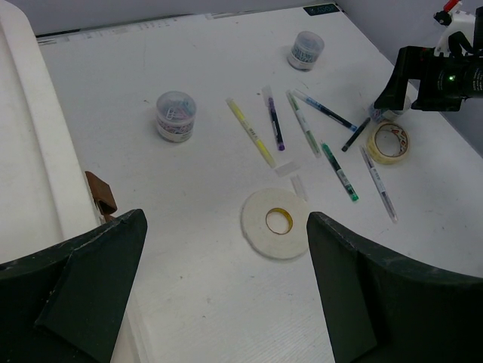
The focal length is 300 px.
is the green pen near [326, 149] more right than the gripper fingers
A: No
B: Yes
B: Yes
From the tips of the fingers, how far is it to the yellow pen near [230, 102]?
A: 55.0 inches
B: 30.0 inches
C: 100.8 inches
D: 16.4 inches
D: 16.4 inches
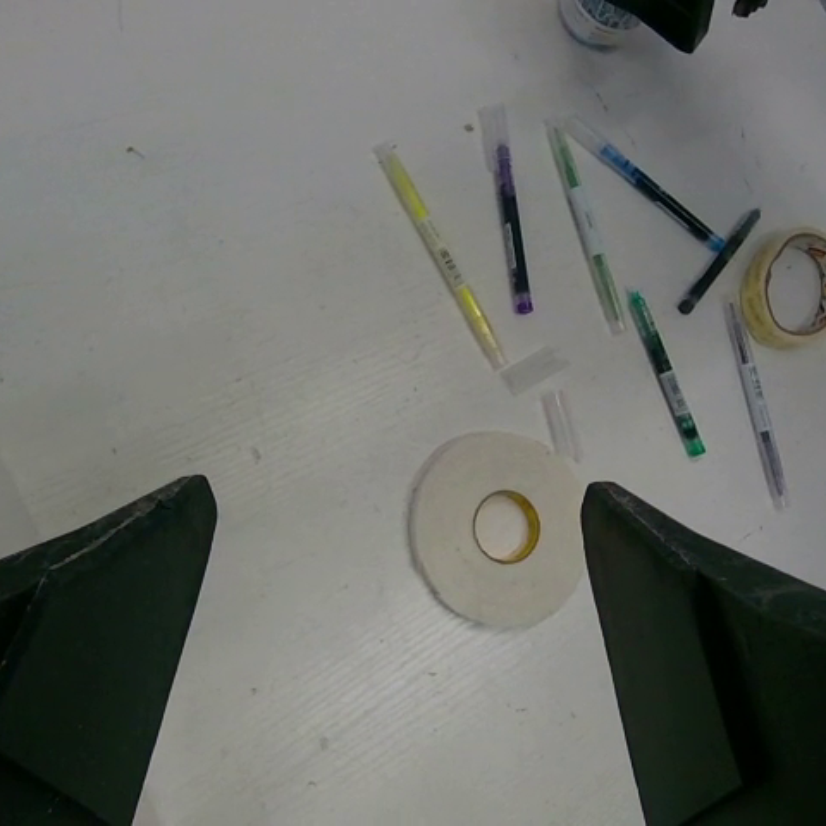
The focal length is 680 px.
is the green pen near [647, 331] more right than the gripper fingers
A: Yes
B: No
A: Yes
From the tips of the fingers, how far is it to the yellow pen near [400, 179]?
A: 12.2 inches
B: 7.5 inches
A: 12.2 inches
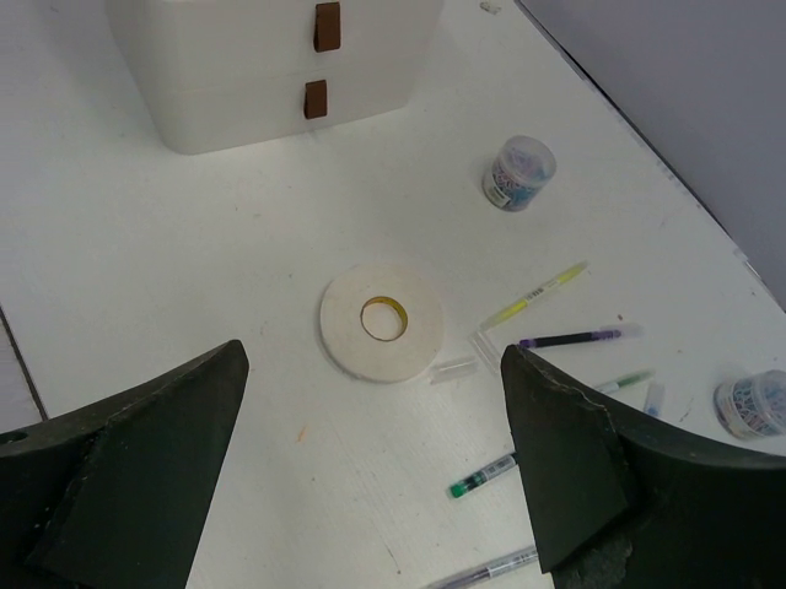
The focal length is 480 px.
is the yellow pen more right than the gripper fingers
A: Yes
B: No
A: Yes
